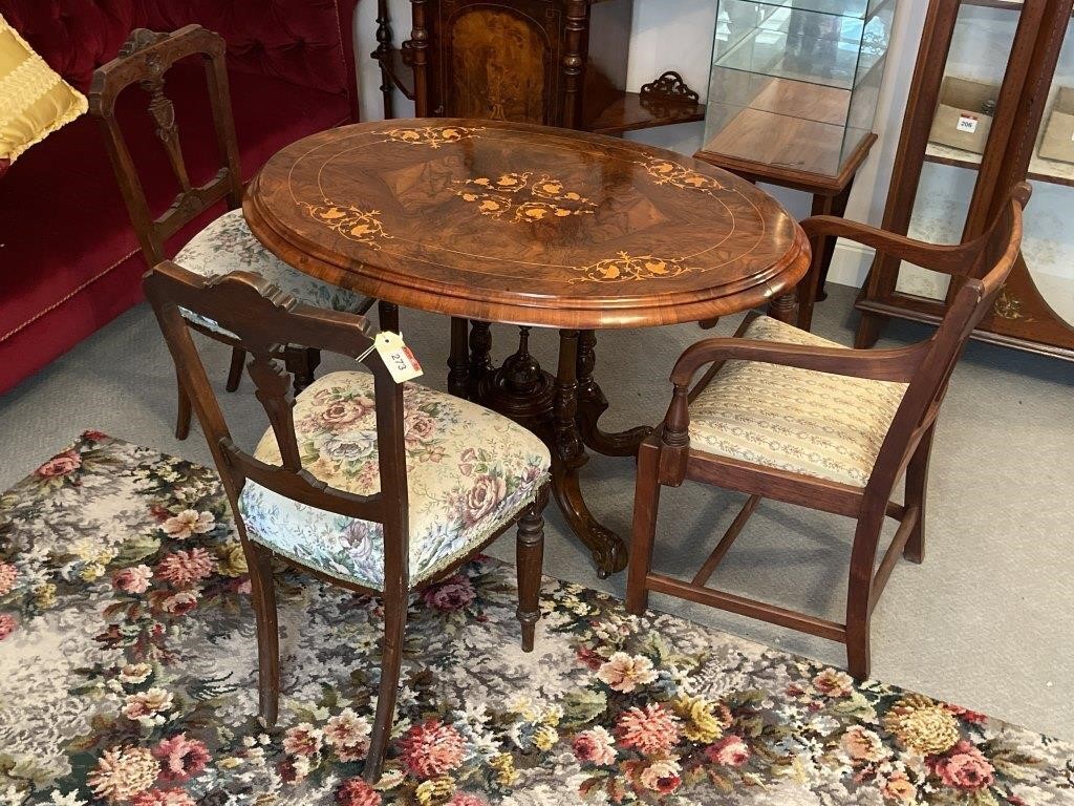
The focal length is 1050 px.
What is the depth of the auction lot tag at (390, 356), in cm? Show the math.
Endpoints: (370, 346), (422, 375)
Physical span ≈ 7.6 cm
Span in pixels = √((422 − 370)² + (375 − 346)²) = 60 px
Distance from the camera = focal length × physical span / span in pixels = 1050 × 7.6 / 60 = 133.0 cm
